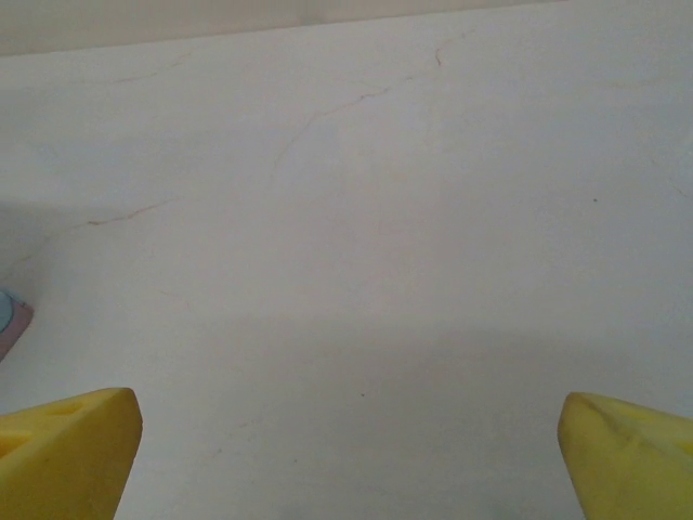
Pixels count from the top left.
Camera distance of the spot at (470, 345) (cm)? Depth: 17.0 cm.
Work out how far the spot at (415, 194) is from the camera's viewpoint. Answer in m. The camera is 0.226 m from the spot at (415, 194).
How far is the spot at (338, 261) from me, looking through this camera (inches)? 8.1 in.
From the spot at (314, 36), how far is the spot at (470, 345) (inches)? Somewhere around 11.7 in.
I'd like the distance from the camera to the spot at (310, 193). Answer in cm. It's roughly 23.7 cm from the lens.
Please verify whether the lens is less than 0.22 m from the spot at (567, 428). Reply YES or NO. YES.
